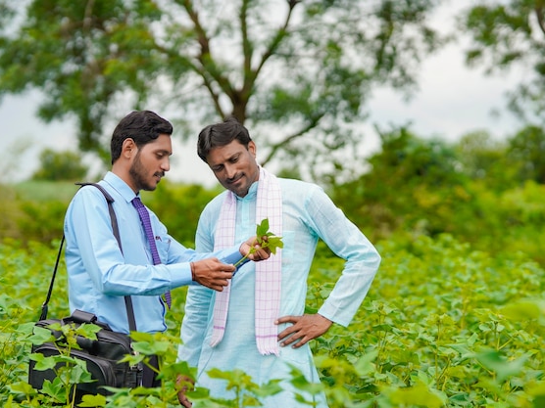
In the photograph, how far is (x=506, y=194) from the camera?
27042 mm

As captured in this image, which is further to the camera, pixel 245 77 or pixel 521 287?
pixel 245 77

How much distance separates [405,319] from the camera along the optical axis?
13.6ft

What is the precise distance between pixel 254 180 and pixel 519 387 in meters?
1.54

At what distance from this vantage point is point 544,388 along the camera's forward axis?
1.66m

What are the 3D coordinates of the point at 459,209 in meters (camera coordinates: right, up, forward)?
(3.37, -0.11, 14.34)

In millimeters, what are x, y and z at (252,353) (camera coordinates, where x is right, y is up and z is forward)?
(-72, -537, 2848)

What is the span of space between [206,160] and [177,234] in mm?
9561

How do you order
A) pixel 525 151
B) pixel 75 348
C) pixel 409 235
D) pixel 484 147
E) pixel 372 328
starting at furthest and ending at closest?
1. pixel 484 147
2. pixel 525 151
3. pixel 409 235
4. pixel 372 328
5. pixel 75 348

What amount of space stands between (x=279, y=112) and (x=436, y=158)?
1075 centimetres

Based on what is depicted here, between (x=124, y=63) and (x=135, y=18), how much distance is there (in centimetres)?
110

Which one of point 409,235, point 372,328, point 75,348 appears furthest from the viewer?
point 409,235

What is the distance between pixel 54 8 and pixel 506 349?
1360 cm

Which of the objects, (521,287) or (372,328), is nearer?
(372,328)

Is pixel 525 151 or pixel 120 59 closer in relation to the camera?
pixel 120 59

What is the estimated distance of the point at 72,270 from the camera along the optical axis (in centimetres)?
278

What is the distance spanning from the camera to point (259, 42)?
12995 mm

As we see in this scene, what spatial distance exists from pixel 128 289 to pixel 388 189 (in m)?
10.6

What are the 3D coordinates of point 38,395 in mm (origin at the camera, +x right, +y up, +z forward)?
(-743, -611, 2536)

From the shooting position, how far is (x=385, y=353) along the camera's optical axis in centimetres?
338

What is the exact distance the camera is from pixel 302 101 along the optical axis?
12.8 meters

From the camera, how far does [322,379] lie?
322cm

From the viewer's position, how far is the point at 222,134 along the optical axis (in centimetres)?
291
